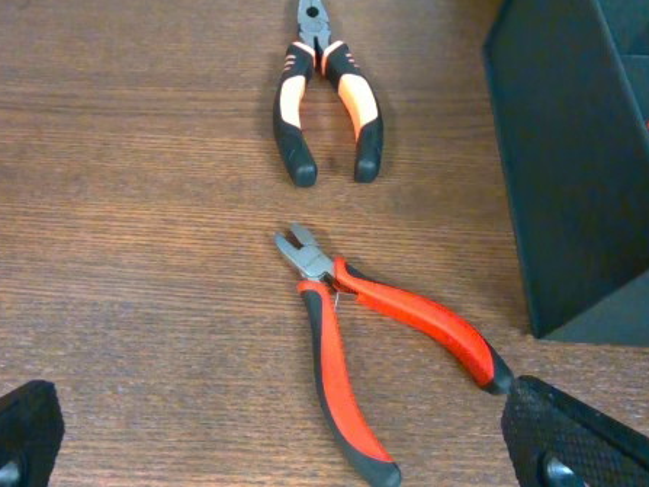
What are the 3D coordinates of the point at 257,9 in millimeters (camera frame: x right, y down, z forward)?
(-43, -150, 298)

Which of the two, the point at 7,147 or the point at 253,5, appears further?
the point at 253,5

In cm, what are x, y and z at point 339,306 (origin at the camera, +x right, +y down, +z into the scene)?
(0.6, 2.7, 20.4)

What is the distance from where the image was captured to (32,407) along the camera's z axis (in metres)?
0.08

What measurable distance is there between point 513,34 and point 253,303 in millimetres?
188

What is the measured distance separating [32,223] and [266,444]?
149mm

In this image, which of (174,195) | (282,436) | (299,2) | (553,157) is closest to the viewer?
(282,436)

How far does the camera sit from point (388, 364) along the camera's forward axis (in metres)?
0.19

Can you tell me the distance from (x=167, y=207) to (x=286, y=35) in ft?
0.45

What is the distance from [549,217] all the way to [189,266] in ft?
0.51

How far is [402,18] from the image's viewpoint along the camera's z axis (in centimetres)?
30.0

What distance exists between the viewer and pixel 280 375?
18.8cm

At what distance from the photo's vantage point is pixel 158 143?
0.24 metres

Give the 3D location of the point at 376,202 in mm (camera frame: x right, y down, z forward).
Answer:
(25, -20, 231)

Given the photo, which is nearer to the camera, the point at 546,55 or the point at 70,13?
the point at 546,55

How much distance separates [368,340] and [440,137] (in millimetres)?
119

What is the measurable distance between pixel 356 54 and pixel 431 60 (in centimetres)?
4.4

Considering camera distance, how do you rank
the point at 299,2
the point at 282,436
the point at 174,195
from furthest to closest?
1. the point at 299,2
2. the point at 174,195
3. the point at 282,436

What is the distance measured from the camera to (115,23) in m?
0.28

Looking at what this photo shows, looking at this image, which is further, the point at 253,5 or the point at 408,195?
the point at 253,5

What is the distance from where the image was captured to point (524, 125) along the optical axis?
22.9cm

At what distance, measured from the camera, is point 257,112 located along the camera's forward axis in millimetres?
255

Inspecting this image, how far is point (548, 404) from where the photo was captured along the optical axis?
0.08 m
